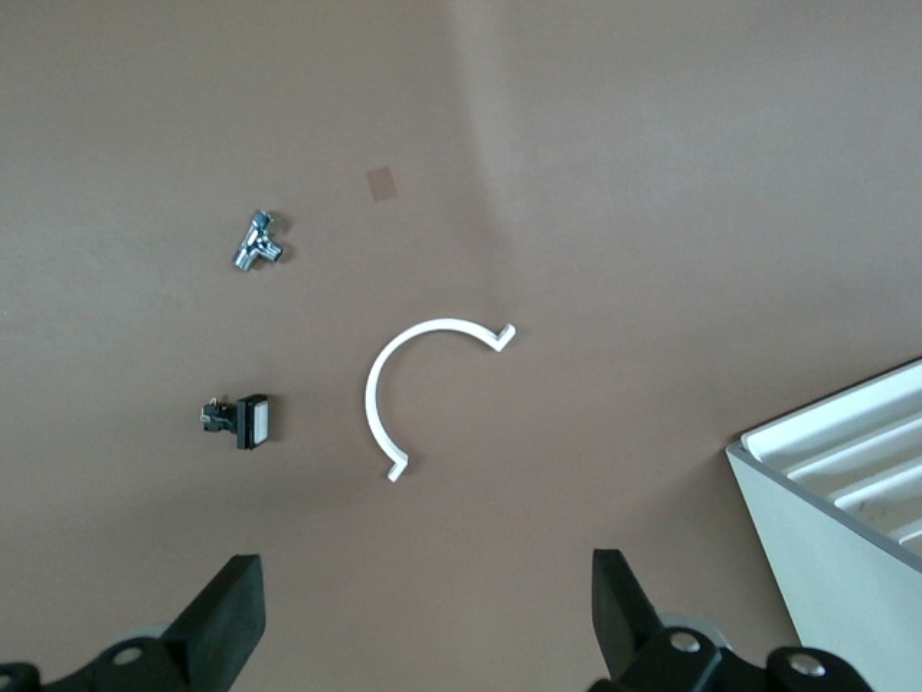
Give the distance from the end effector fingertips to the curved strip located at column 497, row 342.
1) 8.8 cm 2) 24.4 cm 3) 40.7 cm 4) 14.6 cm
3
